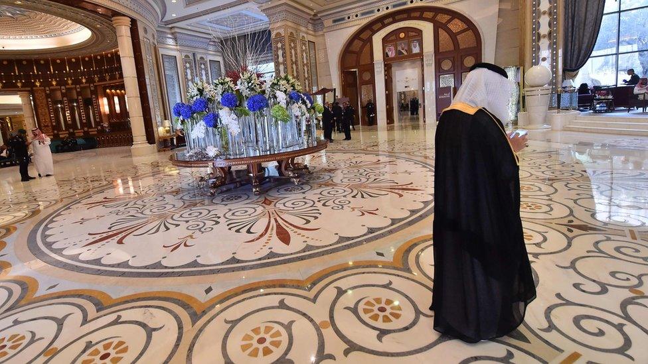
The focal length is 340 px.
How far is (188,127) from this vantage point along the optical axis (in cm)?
422

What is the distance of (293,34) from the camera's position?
1212 centimetres

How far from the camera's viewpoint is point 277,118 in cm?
395

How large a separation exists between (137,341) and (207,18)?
13.0m

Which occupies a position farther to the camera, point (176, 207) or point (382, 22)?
point (382, 22)

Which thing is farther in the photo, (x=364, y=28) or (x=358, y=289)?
(x=364, y=28)

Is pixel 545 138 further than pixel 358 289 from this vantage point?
Yes

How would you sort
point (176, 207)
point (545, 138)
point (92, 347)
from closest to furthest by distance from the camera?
point (92, 347) < point (176, 207) < point (545, 138)

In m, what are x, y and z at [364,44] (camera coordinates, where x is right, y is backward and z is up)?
(1.58, -13.19, 5.34)

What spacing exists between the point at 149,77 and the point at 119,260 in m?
9.66

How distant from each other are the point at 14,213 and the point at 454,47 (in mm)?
12211

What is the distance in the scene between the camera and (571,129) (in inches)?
292

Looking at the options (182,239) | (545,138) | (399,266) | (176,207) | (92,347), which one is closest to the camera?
(92,347)

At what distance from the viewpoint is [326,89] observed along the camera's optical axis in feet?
40.8

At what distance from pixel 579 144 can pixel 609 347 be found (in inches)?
228

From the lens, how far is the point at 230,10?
11609 mm

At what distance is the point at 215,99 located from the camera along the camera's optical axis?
4004 millimetres

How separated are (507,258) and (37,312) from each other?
2329 mm

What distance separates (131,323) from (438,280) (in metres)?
1.46

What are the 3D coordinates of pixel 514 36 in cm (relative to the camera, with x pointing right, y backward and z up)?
(586, -1048, 449)

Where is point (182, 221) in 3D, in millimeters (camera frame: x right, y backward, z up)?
(-1331, -3219, -370)

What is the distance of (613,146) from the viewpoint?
17.5ft

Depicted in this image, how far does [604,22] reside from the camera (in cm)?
986
